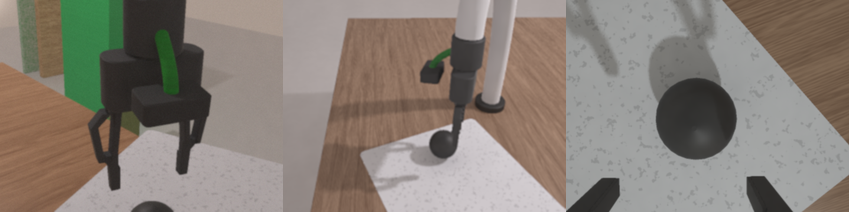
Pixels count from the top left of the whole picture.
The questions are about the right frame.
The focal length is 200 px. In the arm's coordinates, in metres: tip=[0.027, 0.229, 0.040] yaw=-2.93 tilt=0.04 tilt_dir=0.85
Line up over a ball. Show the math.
Ball: pixel (696, 119)
Where the gripper would land: (688, 158)
Offset right in the image ≈ 0.008 m
Offset up in the image ≈ 0.038 m
Image right, in the arm's axes = (cos(yaw), sin(yaw)) = (cos(-2.93), sin(-2.93)) = (-0.978, -0.210)
Image up, in the arm's axes = (-sin(yaw), cos(yaw)) = (0.210, -0.978)
Move = offset right · image right + offset up · image up = 0.008 · (-0.978, -0.210) + 0.038 · (0.210, -0.978) = (0.000, -0.039) m
New position = tip + move = (0.027, 0.229) + (0.000, -0.039) = (0.027, 0.190) m
Length of the move = √(0.000² + (-0.039)²) = 0.039 m
Lined up to begin with (within 0.02 m)? 0.039 ≥ 0.02, so no
